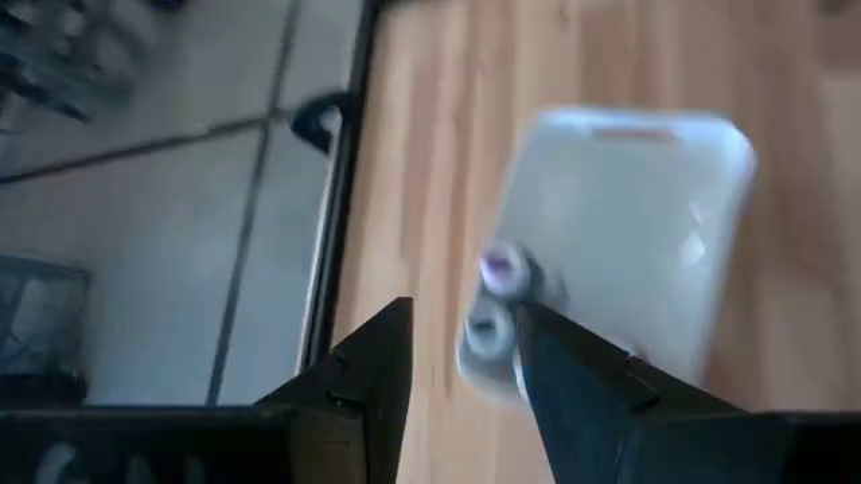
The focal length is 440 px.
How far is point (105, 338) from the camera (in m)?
2.30
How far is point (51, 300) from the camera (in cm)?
249.6
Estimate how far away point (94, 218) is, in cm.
269.0
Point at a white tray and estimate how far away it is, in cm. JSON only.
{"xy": [628, 179], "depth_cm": 33.5}
